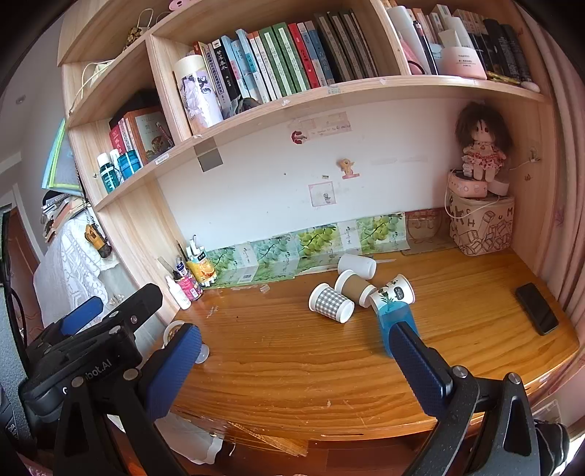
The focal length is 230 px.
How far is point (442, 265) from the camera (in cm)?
52.9
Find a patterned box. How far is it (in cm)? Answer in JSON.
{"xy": [481, 225], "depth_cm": 45.5}
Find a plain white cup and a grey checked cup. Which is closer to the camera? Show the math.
Plain white cup: pixel (357, 265), depth ≈ 57.1 cm
Grey checked cup: pixel (331, 303), depth ≈ 47.6 cm
Depths: 47.6 < 57.1
Closer: grey checked cup
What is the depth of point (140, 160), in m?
0.489
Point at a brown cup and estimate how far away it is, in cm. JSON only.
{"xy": [357, 288], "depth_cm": 49.3}
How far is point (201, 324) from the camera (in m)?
0.627
